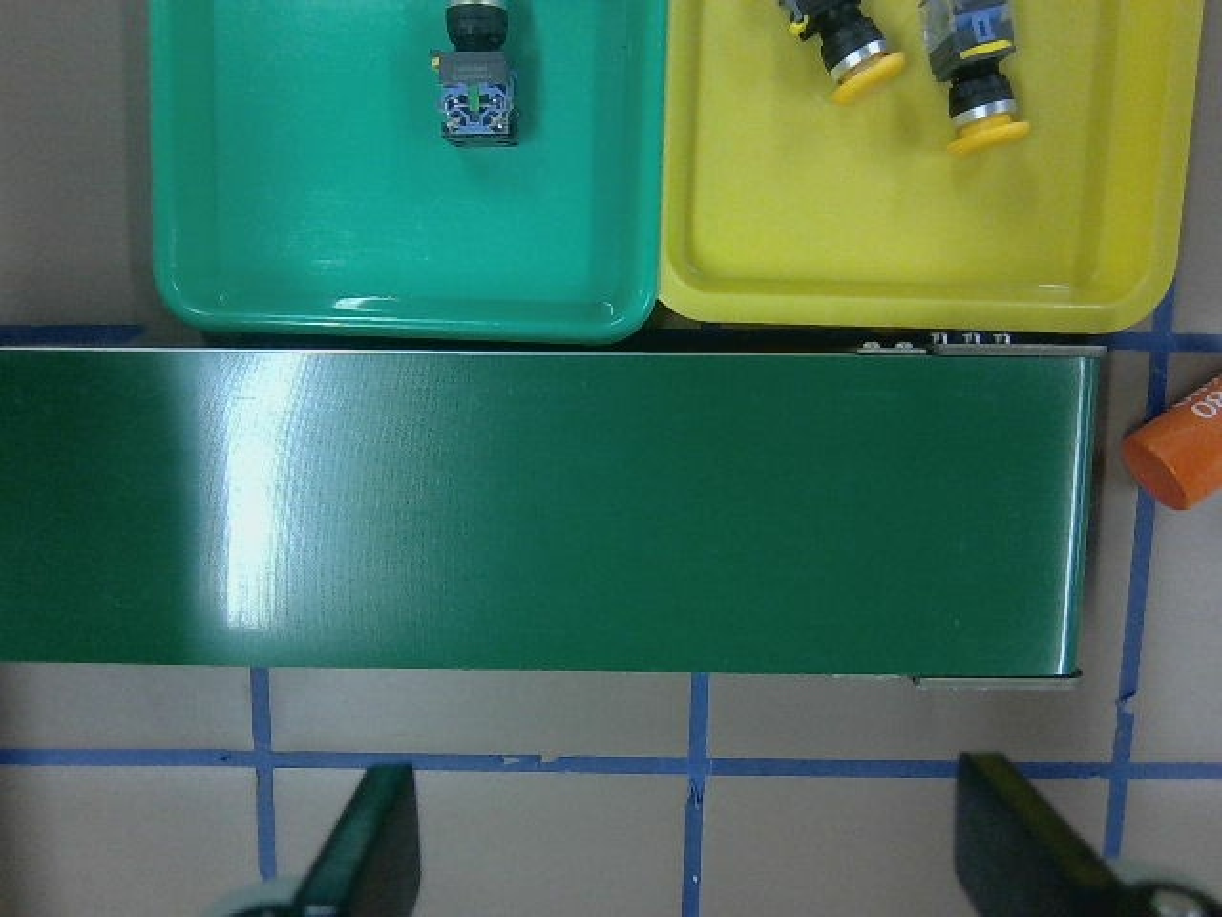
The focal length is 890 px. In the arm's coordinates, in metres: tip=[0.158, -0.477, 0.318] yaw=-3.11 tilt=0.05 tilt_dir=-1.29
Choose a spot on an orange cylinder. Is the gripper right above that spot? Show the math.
Orange cylinder: pixel (1173, 457)
Going straight down, the gripper lands at: (649, 547)
Error right in the picture ≈ 0.265 m
Error up in the picture ≈ 0.036 m
Picture right, in the arm's axes = (cos(yaw), sin(yaw)) = (cos(-3.11), sin(-3.11)) = (-1.000, -0.032)
Picture up, in the arm's axes = (-sin(yaw), cos(yaw)) = (0.032, -1.000)
Move = error right * picture right + error up * picture up = 0.265 * (-1.000, -0.032) + 0.036 * (0.032, -1.000) = (-0.264, -0.044) m
New position = tip + move = (0.158, -0.477) + (-0.264, -0.044) = (-0.106, -0.521) m
Distance to move = sqrt((-0.264)^2 + (-0.044)^2) = 0.268 m
Lined up (within 0.02 m)? 0.268 >= 0.02, so no
